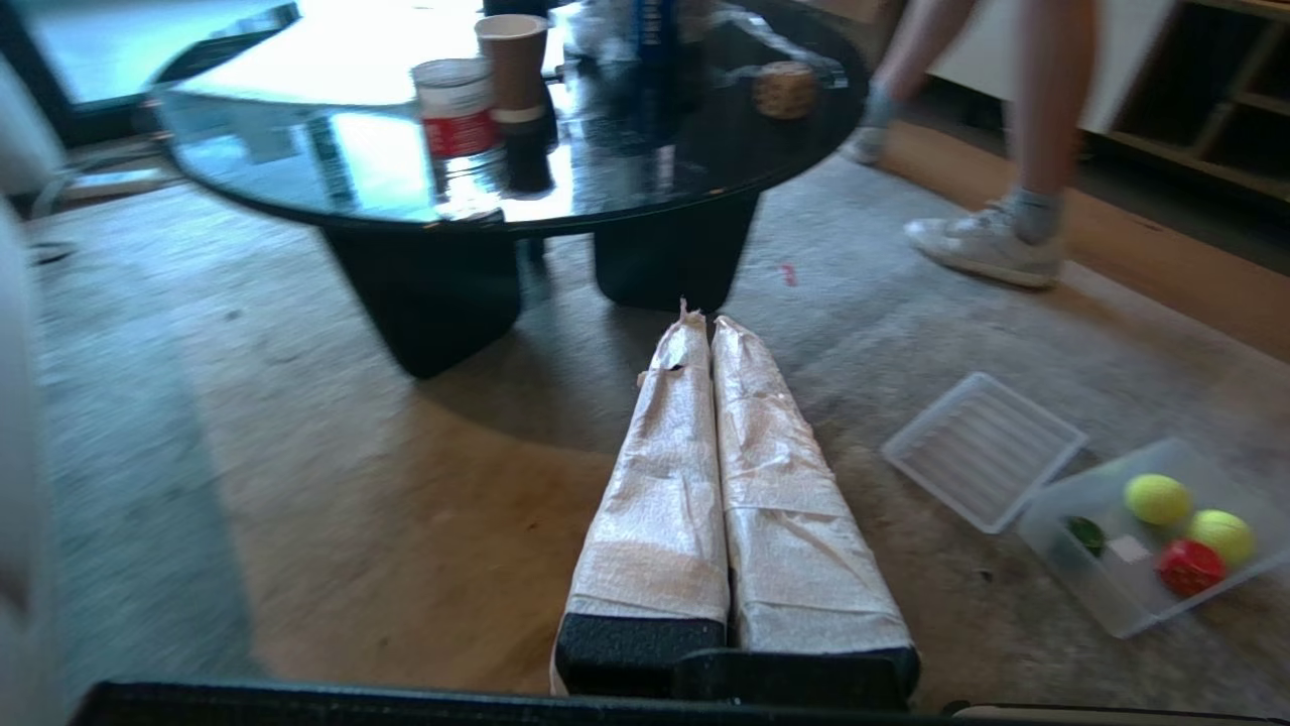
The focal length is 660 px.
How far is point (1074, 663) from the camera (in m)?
0.74
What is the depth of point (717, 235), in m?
1.04
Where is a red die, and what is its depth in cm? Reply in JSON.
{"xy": [1189, 566], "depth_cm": 77.3}
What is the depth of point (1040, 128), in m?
1.09
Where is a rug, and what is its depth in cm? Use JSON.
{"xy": [325, 512], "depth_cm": 87.1}
